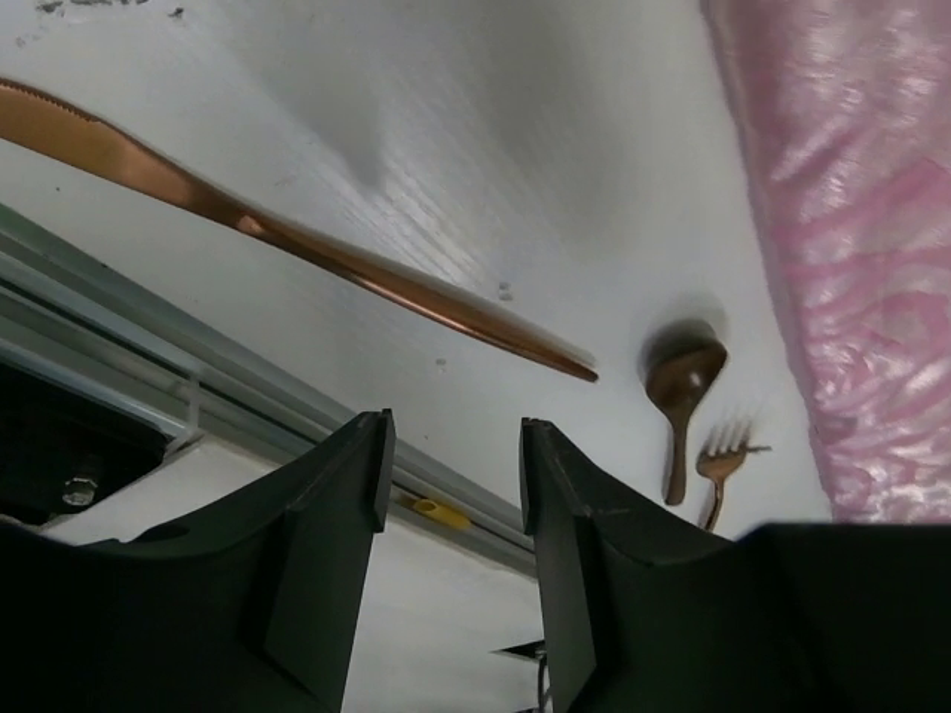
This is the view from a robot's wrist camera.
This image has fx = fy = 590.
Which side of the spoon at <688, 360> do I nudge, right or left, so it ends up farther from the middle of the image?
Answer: left
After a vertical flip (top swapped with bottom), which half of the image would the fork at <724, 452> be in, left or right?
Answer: right
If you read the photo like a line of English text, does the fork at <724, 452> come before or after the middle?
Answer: after
